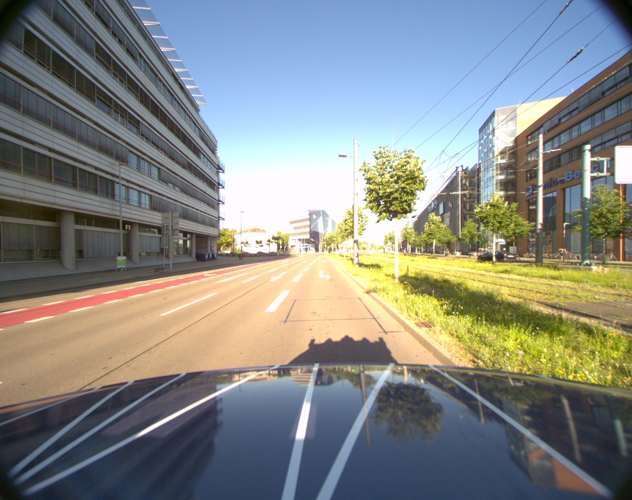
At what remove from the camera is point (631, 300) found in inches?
292

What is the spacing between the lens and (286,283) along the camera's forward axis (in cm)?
1162

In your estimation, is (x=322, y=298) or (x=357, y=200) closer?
(x=322, y=298)

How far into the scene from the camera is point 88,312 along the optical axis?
6.93 m

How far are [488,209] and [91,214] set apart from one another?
103 feet

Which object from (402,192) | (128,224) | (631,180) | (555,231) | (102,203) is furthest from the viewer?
(555,231)

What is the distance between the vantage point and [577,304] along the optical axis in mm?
6850

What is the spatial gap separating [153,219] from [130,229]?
2.30m

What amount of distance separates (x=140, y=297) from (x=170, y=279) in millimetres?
6492

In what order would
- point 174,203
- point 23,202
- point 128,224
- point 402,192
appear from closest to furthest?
1. point 402,192
2. point 23,202
3. point 128,224
4. point 174,203

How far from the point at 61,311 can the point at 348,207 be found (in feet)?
56.6

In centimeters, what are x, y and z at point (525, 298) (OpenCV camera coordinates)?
(752, 166, 802)

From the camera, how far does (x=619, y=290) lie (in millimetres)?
9054

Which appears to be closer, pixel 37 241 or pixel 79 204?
pixel 37 241

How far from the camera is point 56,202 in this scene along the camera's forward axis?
1334cm

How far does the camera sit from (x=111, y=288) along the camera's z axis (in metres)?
11.9

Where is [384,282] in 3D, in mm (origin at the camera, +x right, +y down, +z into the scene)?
(2822, 1244, 9350)

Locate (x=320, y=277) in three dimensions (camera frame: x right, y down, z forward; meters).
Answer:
(0.20, 1.51, 13.34)

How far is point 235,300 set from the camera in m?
7.76

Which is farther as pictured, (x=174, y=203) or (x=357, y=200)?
(x=174, y=203)

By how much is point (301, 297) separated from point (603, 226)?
30.8 m

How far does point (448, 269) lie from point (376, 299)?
1470 cm

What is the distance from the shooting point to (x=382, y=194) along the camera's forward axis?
8.03m
